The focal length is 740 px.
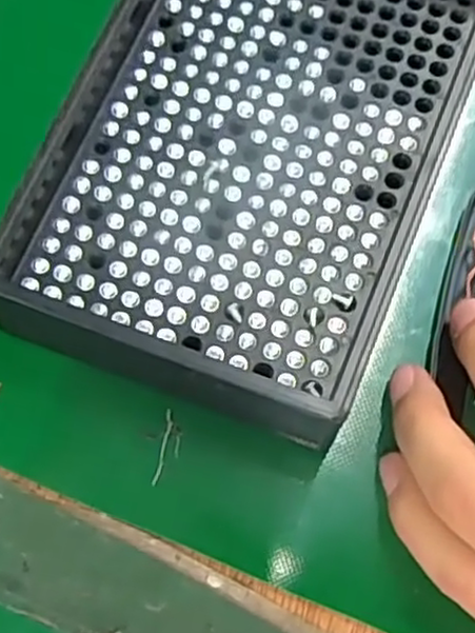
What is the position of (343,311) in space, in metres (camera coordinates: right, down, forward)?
(0.025, 0.000, 0.180)

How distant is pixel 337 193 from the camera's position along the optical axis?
7.67 inches

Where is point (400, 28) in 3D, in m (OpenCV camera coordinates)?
(0.043, -0.073, 0.217)

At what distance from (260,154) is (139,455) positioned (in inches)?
3.23

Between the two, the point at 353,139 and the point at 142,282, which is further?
the point at 353,139

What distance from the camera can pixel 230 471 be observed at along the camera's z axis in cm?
17.6

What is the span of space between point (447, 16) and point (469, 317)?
3.42 inches

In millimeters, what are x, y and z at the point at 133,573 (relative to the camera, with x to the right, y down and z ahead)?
(-25, 60, 164)

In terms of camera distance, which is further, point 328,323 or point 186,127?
point 186,127

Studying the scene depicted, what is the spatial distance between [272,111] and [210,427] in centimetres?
8.3

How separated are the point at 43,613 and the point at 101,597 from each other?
1.4 cm

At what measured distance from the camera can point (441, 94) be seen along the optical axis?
208 mm

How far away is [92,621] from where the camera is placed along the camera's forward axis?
15.7cm

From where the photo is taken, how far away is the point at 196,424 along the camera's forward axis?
0.594 ft

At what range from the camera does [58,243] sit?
0.19 m

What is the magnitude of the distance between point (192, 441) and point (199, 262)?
4.3 cm

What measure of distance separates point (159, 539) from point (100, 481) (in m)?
0.02

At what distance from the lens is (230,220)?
190 mm

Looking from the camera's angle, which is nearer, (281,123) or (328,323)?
(328,323)

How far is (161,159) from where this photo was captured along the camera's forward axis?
19.8 centimetres

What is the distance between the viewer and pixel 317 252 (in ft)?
0.61
